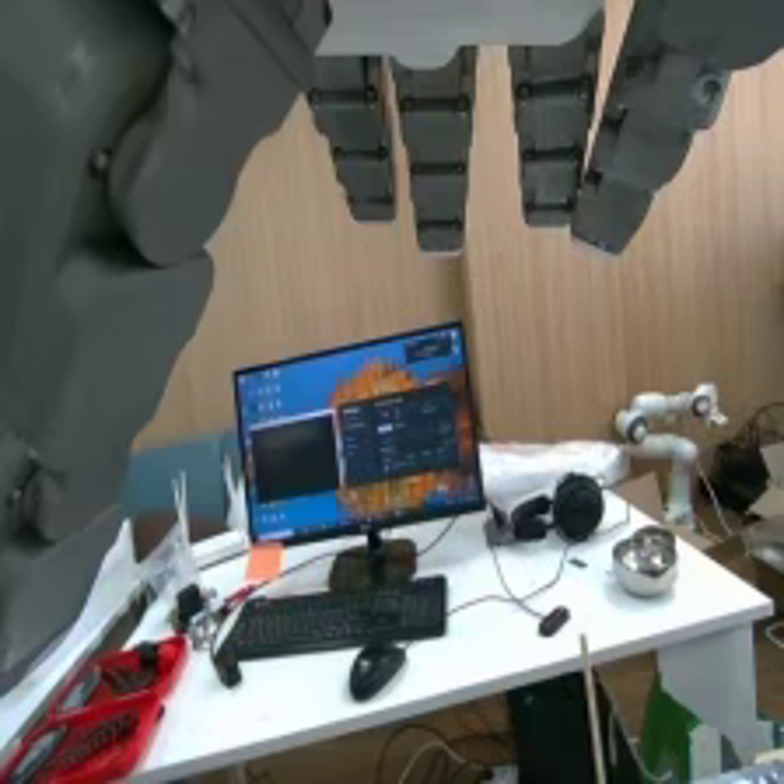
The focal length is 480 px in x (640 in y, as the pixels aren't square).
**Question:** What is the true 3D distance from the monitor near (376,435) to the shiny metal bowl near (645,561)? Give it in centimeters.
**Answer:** 57 cm or so.

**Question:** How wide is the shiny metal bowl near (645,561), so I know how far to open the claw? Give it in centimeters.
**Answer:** 11 cm

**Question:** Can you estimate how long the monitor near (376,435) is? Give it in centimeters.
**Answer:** 53 cm end to end.

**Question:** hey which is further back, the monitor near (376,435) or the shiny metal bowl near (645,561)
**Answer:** It's the monitor.

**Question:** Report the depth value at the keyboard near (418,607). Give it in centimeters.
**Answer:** It's about 92 cm away.

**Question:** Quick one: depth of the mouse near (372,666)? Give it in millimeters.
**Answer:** I'd say 770 mm.

